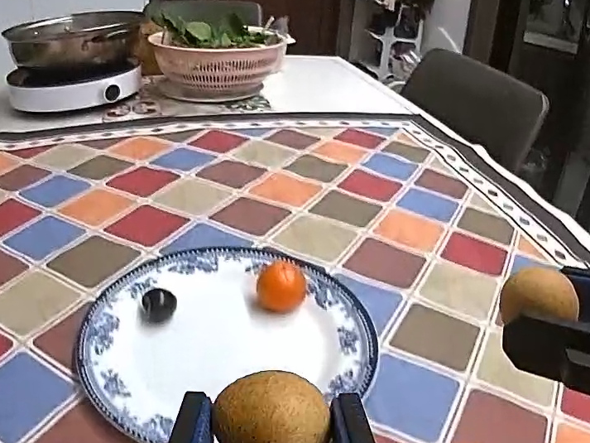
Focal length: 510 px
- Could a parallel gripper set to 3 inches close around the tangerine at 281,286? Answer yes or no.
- Yes
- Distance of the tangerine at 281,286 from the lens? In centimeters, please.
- 39.0 centimeters
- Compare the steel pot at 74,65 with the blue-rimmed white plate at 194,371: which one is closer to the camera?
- The blue-rimmed white plate
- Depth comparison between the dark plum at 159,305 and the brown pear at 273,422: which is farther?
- The dark plum
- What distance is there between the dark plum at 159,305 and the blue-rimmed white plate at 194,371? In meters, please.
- 0.061 meters
